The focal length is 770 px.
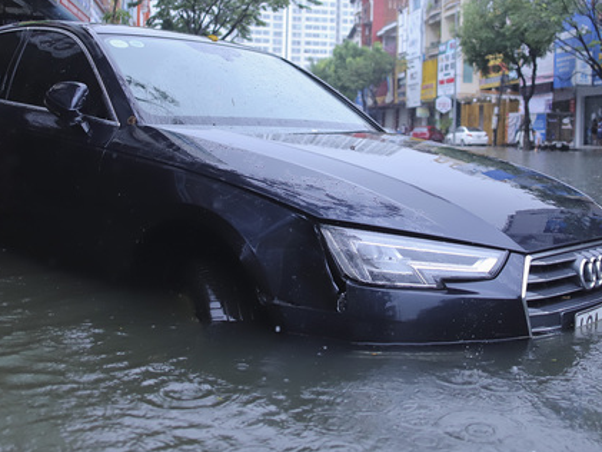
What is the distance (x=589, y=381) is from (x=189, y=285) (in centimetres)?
141

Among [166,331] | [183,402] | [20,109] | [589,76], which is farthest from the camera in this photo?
[589,76]

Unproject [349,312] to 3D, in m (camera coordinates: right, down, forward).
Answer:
(0.15, 0.27, 2.39)

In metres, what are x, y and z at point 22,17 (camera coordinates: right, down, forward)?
(-6.28, -4.70, 17.43)

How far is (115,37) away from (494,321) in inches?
89.2

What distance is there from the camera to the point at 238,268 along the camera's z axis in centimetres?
264

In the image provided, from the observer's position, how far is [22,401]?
2209 mm

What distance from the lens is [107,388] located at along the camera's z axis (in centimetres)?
231

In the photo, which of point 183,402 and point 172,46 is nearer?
point 183,402

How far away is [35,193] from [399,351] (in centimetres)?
193

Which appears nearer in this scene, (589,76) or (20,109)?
(20,109)

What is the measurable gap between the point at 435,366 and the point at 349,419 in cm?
42

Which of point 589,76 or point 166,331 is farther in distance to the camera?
point 589,76

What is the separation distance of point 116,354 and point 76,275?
950 millimetres

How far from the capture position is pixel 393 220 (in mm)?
2457

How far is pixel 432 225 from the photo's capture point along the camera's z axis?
2469 mm

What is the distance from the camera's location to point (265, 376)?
2.34m

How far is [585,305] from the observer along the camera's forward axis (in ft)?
8.77

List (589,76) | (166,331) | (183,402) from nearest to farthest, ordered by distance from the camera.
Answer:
(183,402), (166,331), (589,76)

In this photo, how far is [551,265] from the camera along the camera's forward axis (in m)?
2.57

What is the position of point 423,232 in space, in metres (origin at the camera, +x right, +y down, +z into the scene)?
(0.39, 0.02, 2.44)

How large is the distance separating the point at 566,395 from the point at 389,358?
1.75 ft

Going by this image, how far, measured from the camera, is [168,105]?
10.9 feet
